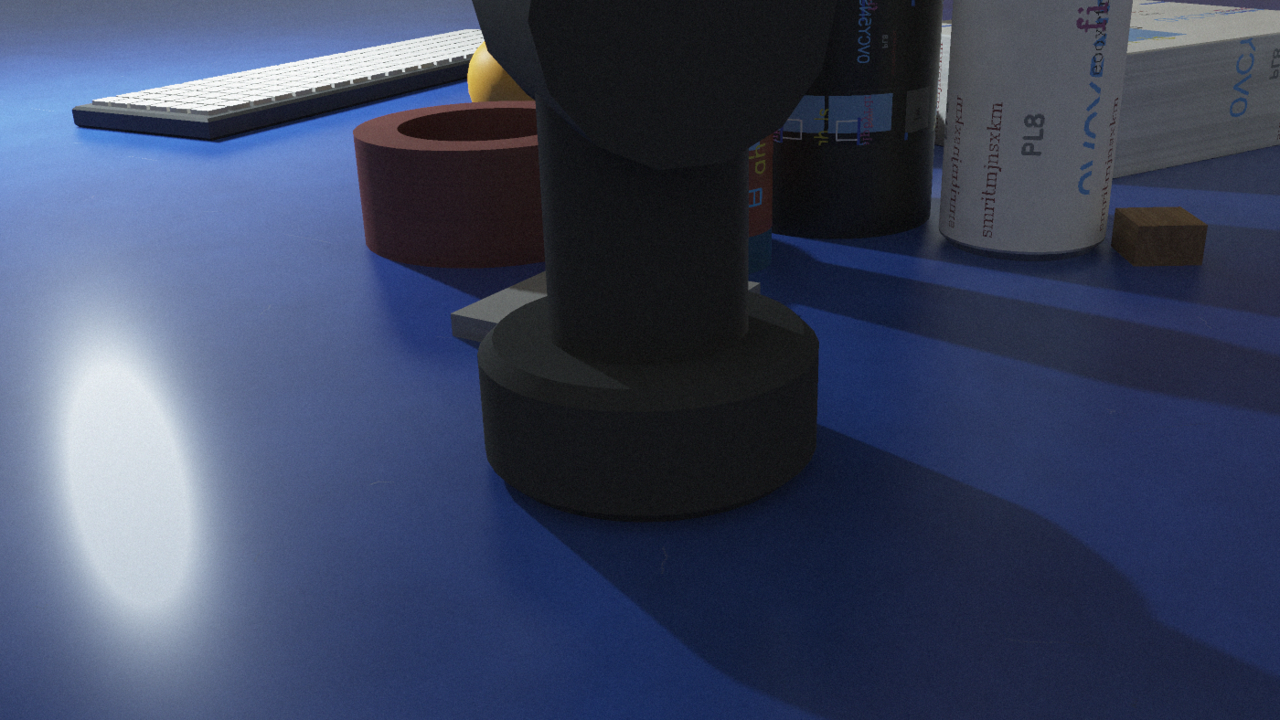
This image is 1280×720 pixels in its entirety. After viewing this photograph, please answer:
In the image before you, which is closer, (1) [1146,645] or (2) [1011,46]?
(1) [1146,645]

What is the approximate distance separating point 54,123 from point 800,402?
2.340ft

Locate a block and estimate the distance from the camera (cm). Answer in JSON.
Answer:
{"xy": [1158, 236], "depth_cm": 46.4}

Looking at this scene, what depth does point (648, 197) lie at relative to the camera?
0.279m

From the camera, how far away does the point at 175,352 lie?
0.412 metres

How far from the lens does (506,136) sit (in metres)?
0.566

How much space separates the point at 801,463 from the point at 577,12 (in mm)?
126

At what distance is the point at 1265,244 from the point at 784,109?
1.027ft

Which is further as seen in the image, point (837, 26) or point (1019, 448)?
point (837, 26)

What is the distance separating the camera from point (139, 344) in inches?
16.53

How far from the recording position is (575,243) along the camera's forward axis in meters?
0.290

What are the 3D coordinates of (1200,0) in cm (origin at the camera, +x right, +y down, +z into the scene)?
(62.3, -40.0, 135.2)

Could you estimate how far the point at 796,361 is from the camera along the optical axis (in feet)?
0.981

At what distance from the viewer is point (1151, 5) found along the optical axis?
766 millimetres

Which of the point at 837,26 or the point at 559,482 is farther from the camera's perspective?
the point at 837,26

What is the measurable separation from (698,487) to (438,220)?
0.776ft

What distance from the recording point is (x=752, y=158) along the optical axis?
0.458 metres

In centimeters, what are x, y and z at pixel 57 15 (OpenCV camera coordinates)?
(-75.9, -44.8, 158.2)
